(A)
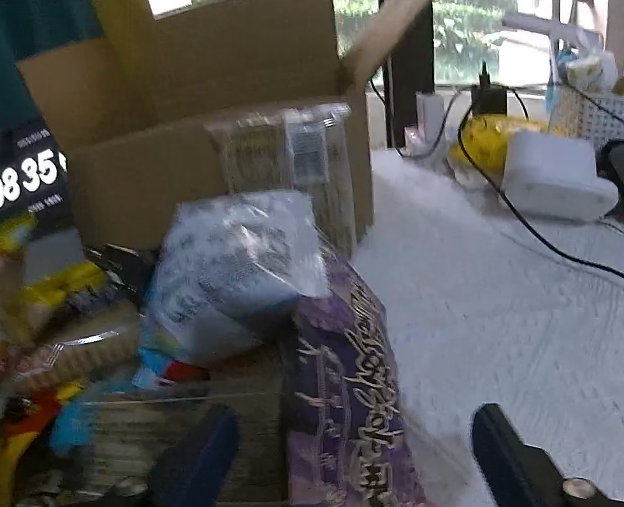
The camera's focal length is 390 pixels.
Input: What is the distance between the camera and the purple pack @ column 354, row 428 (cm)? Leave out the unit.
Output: 14
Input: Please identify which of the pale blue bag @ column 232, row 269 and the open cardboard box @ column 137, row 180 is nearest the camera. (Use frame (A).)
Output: pale blue bag
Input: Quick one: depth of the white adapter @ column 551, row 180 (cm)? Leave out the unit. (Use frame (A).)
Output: 26
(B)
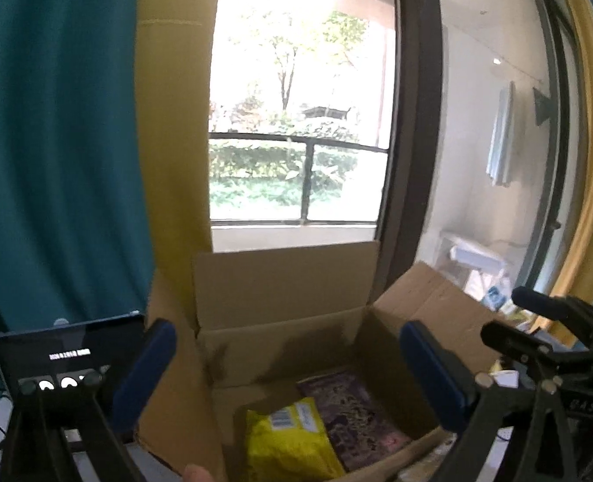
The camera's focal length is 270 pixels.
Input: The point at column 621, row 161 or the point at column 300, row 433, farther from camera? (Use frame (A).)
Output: point at column 621, row 161
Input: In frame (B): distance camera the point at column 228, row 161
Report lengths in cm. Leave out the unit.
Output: 174
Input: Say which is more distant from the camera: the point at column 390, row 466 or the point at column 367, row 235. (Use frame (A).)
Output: point at column 367, row 235
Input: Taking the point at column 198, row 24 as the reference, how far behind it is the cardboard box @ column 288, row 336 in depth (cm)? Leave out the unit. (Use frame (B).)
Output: 21
